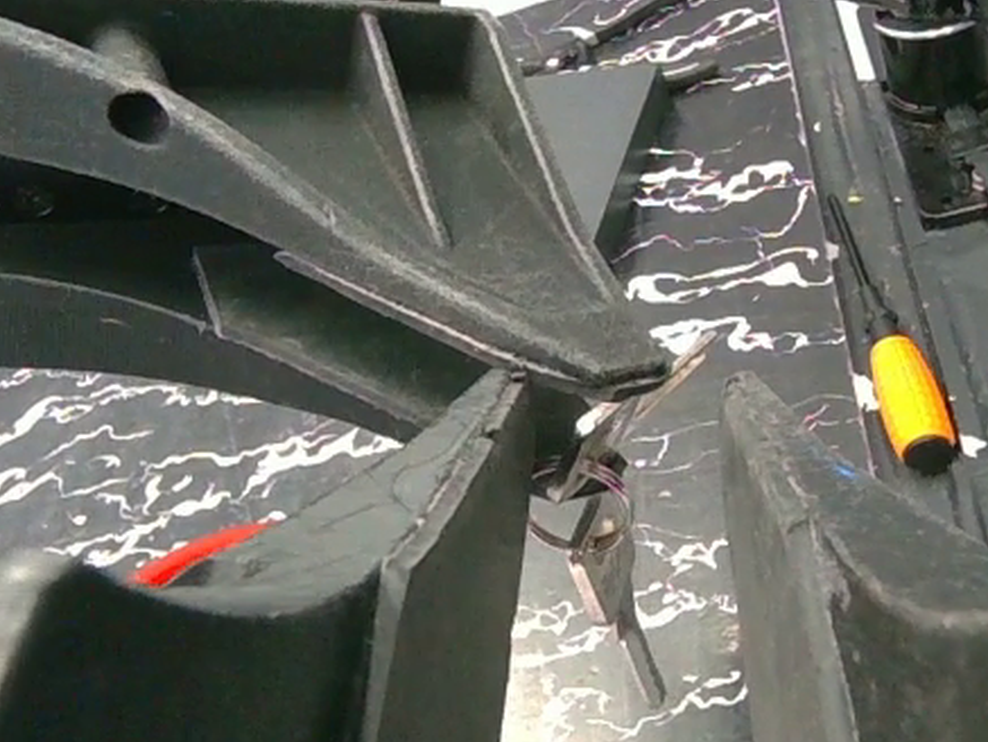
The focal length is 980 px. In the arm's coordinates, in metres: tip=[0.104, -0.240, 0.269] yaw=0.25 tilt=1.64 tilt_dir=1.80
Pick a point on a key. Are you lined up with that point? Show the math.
Key: pixel (604, 541)
Going straight down, the gripper lands at: (622, 383)
Error right in the image ≈ -0.009 m
Error up in the image ≈ -0.015 m
Image right, in the arm's axes = (cos(yaw), sin(yaw)) = (cos(0.25), sin(0.25)) = (0.969, 0.247)
Image up, in the arm's axes = (-sin(yaw), cos(yaw)) = (-0.247, 0.969)
Move = error right × image right + error up × image up = -0.009 × (0.969, 0.247) + (-0.015) × (-0.247, 0.969) = (-0.005, -0.017) m
Target = tip + move = (0.104, -0.240) + (-0.005, -0.017) = (0.099, -0.257) m
Length of the move = √((-0.005)² + (-0.017)²) = 0.018 m
Lined up (within 0.02 m)? 0.018 < 0.02, so yes
